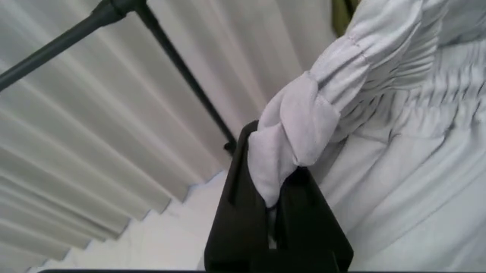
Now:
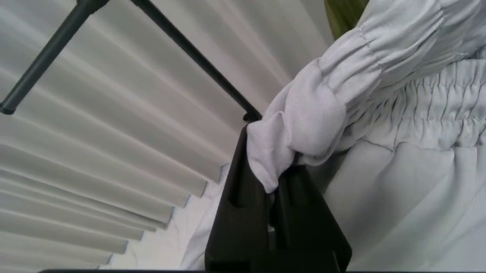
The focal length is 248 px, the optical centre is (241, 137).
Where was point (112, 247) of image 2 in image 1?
[51, 252]
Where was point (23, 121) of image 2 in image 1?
out of view
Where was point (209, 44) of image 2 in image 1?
[204, 68]
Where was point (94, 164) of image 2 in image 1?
[57, 160]
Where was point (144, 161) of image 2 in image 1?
[111, 167]
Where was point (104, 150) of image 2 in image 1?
[72, 148]
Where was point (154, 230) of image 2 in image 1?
[104, 239]
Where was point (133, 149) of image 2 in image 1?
[103, 152]
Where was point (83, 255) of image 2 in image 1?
[14, 258]
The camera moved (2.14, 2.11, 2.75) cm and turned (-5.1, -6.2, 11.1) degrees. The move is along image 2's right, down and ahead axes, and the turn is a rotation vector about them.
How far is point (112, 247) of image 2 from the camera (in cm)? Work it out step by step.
Match in image 1: (51, 252)
Lens distortion: small
With the camera's turn undone = (51, 252) rotated by (5.1, 6.2, -11.1) degrees = (117, 248)
Shift in x = 117 - 112 = 5 px, too small to triangulate
Estimated depth: about 192.2 cm
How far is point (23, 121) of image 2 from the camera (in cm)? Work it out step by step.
Match in image 1: out of view, so can't triangulate
Estimated depth: about 108.5 cm
